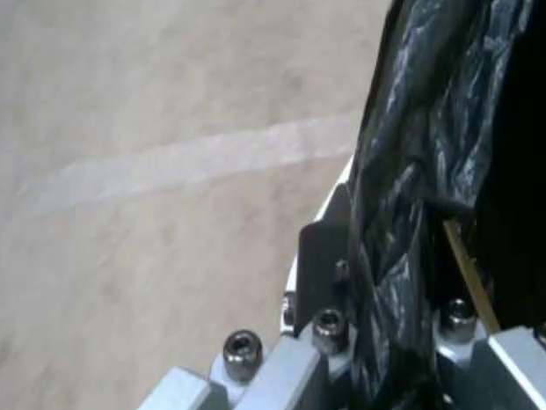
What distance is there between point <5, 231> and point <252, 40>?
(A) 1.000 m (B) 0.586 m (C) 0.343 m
C
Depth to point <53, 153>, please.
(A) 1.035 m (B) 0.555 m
B
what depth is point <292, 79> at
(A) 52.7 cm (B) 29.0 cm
A
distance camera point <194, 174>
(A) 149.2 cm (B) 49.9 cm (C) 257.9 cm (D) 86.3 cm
B
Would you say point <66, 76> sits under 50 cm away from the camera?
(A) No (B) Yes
A
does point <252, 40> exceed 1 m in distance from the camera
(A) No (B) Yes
A
